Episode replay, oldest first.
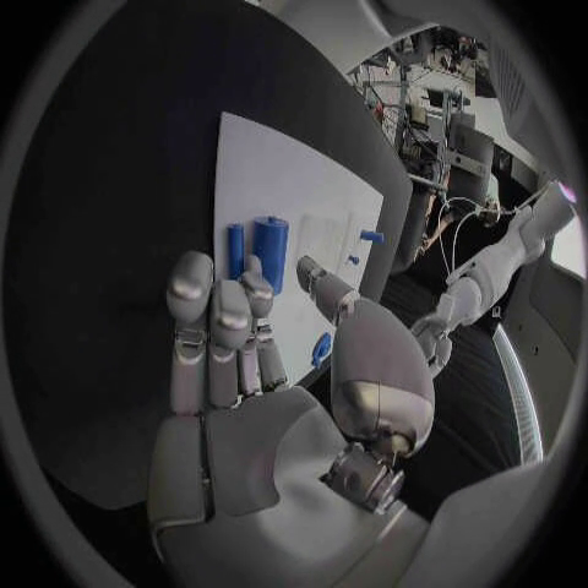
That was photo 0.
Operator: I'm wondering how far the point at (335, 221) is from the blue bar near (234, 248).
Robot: 162 mm
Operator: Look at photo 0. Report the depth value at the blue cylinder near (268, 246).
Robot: 143 mm
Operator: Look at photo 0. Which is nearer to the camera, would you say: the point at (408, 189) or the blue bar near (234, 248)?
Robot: the blue bar near (234, 248)
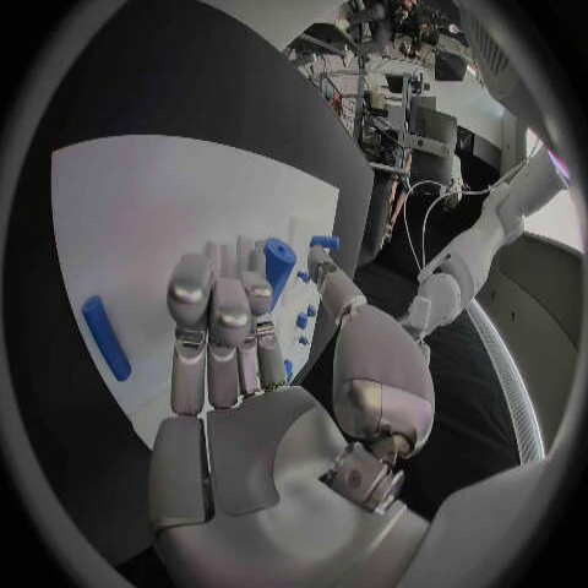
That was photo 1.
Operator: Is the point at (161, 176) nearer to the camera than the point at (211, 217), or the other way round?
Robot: the point at (161, 176)
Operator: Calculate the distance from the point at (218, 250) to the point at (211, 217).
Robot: 24 mm
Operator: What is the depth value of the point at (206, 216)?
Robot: 113 mm
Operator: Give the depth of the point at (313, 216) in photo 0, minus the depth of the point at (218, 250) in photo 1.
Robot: 67 mm
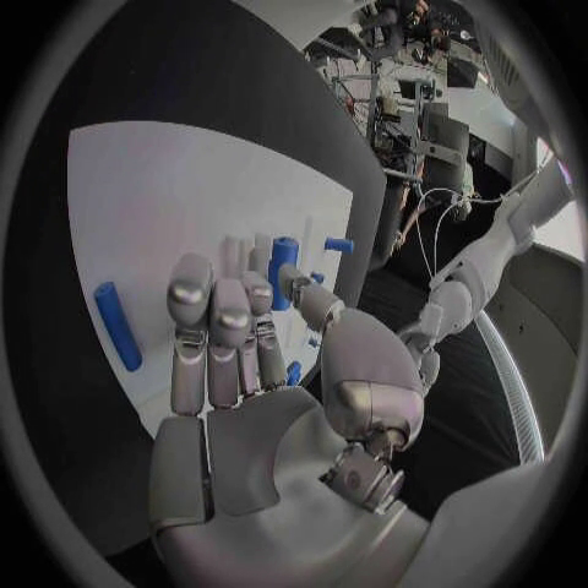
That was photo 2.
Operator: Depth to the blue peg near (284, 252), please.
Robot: 148 mm
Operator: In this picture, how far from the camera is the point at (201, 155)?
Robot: 86 mm
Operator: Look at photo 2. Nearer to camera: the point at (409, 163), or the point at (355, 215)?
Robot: the point at (355, 215)
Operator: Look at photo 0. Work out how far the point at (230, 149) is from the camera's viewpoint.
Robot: 108 mm
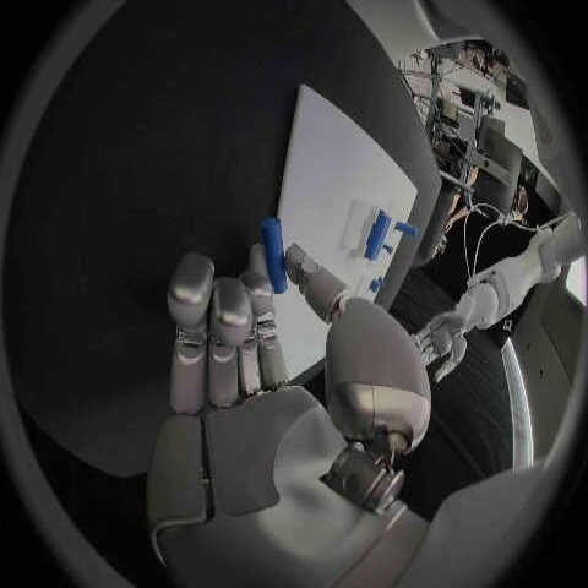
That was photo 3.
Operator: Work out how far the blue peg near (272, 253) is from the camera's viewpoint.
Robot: 124 mm
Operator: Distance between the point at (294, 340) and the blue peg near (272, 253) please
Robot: 162 mm
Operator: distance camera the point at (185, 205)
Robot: 93 mm
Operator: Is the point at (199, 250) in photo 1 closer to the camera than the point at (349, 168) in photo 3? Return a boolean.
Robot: true
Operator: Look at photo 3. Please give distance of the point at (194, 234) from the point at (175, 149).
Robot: 50 mm
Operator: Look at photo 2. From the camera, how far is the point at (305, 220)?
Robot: 197 mm
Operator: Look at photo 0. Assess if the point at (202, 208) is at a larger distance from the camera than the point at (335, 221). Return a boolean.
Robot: false
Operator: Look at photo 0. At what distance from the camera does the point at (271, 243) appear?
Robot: 141 mm
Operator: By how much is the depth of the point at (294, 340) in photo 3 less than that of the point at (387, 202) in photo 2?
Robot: 830 mm
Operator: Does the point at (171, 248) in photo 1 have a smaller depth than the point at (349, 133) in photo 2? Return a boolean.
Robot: true
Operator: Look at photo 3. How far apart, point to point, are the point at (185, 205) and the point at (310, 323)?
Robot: 219 mm
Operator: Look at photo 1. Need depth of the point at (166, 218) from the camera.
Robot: 89 mm
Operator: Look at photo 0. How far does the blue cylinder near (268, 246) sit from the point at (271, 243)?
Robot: 4 mm
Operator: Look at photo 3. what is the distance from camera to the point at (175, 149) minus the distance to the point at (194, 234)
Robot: -34 mm
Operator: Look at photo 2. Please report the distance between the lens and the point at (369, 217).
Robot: 449 mm
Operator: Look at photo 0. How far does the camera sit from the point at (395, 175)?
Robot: 346 mm
